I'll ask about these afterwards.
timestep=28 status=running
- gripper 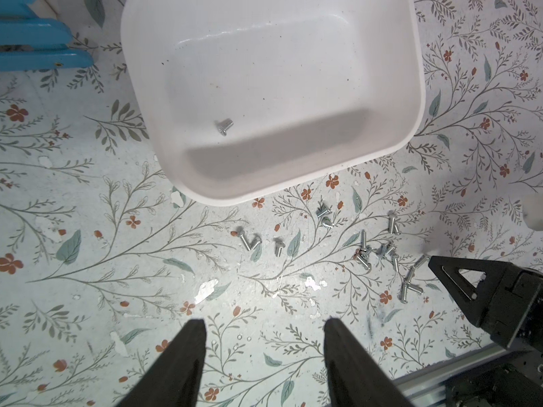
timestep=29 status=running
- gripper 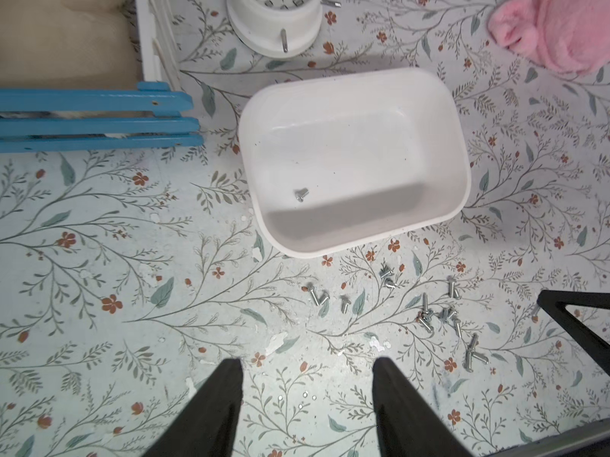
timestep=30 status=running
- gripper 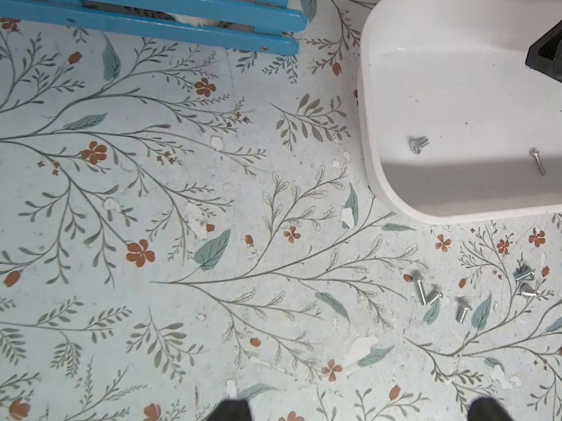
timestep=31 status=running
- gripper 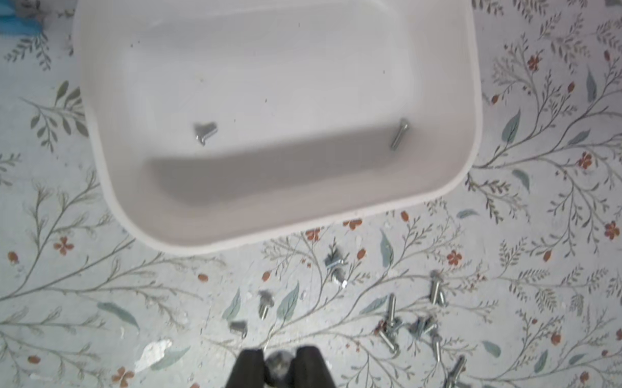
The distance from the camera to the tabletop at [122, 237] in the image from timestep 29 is 28 cm.
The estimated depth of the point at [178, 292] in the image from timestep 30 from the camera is 31 cm.
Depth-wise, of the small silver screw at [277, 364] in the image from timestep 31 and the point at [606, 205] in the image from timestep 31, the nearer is the small silver screw at [277, 364] in the image from timestep 31.
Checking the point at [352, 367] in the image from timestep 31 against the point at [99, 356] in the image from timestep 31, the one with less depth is the point at [99, 356] in the image from timestep 31.
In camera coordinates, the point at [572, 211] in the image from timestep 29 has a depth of 38 cm.
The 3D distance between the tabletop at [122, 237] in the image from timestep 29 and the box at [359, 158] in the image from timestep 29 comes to 28 cm.
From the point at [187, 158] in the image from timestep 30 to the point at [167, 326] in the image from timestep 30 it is 12 cm.
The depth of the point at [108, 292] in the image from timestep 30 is 32 cm.
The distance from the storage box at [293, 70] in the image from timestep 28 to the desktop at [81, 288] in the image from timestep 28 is 30 cm.
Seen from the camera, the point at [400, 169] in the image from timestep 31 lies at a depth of 29 cm.
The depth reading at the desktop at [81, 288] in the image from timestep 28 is 22 cm.
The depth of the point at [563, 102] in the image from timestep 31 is 33 cm.
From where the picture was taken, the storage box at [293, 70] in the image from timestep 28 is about 24 cm away.
